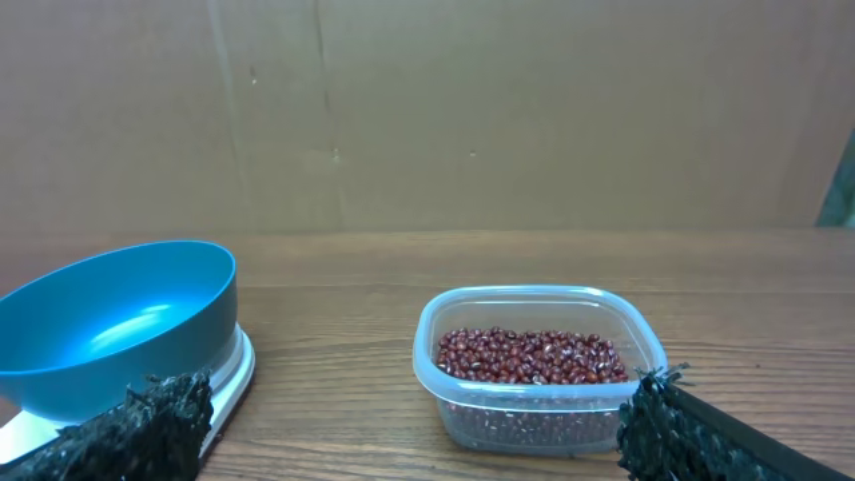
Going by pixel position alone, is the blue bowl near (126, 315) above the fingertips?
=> Yep
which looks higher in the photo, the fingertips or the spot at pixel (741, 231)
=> The spot at pixel (741, 231)
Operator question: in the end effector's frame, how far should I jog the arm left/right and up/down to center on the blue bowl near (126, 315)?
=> 26.2 centimeters left; 14.6 centimeters down
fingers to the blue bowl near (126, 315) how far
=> 38.4 centimeters
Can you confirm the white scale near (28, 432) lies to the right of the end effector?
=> Nope
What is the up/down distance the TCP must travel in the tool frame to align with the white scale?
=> 17.9 centimeters down
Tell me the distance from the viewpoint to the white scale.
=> 30.4 centimeters
